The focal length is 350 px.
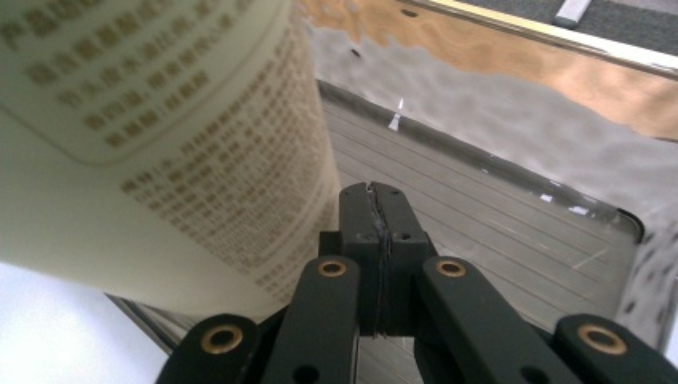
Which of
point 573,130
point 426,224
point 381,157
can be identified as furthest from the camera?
point 381,157

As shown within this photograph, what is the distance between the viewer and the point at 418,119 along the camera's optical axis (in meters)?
0.201

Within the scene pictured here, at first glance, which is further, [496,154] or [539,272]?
[496,154]

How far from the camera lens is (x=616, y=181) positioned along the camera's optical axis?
0.154m

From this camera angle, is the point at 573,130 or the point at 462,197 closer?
the point at 573,130

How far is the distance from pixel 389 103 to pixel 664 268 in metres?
0.145

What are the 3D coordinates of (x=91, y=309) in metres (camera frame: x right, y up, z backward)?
(-0.127, -0.061, -0.177)

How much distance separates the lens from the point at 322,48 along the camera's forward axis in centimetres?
20.5

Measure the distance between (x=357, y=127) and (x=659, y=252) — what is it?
0.494ft

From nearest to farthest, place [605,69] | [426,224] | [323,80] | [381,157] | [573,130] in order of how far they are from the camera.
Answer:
1. [605,69]
2. [573,130]
3. [426,224]
4. [381,157]
5. [323,80]

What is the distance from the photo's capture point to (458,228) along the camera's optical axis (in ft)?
0.561

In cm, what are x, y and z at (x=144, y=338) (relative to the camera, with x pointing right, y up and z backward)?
(-9.4, -7.1, -16.7)

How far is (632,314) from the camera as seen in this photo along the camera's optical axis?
137 millimetres

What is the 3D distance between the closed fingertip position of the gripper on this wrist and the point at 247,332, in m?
0.062

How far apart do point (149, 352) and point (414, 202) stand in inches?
5.83

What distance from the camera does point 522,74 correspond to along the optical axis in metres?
0.140

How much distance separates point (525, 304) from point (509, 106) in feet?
0.289

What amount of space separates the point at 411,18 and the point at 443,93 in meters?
0.041

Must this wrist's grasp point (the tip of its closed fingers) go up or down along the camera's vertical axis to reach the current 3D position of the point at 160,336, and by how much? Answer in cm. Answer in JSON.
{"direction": "down", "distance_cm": 6.3}

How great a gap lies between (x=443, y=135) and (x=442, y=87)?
3.2 centimetres

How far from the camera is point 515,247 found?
0.536ft

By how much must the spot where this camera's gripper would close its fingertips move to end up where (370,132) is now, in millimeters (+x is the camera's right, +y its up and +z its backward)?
(10, 41, -92)

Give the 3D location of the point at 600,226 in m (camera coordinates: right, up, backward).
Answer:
(0.123, -0.016, -0.162)

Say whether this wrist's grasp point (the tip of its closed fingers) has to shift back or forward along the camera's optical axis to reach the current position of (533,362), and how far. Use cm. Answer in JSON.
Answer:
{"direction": "back", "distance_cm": 6.3}

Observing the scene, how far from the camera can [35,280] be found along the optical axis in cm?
18.9

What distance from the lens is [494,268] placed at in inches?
6.29
